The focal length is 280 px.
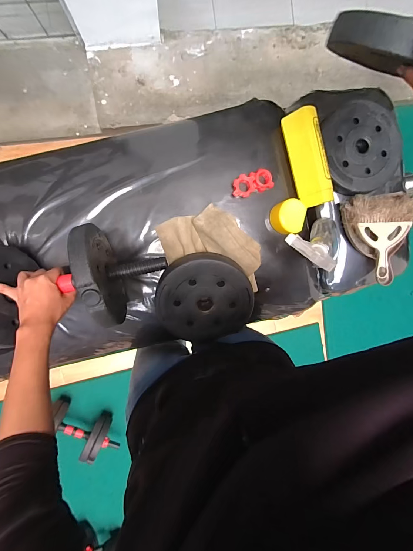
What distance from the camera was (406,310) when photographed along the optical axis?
1326 mm

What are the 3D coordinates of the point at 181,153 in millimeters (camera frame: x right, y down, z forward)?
(-48, -238, 543)

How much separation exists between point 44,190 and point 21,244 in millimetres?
114

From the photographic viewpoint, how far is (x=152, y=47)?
1.052 metres

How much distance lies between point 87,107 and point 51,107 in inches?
5.32

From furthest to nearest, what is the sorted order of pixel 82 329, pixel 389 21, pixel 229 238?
pixel 82 329
pixel 229 238
pixel 389 21

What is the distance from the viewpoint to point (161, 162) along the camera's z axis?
1.776 feet

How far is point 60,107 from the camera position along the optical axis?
3.522 ft

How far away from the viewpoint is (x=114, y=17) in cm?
92.7

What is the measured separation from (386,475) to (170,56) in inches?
52.49

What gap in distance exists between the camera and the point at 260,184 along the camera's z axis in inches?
21.15

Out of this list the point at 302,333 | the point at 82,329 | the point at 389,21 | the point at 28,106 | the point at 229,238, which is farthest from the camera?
the point at 302,333

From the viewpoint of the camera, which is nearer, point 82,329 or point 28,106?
point 82,329

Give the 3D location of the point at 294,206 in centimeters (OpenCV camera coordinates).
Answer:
(16.7, -13.1, 53.0)

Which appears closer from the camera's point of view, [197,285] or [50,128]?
[197,285]

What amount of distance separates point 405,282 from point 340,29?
1.272 metres

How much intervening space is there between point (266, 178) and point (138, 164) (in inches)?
9.76

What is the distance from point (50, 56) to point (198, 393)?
1.307m

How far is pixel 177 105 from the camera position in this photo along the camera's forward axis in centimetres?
109.1

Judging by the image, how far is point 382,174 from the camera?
576 millimetres

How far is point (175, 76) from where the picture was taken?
107.0 cm

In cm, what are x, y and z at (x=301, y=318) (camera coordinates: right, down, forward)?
(44.8, 20.1, 131.0)

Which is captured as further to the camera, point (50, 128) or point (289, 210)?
point (50, 128)
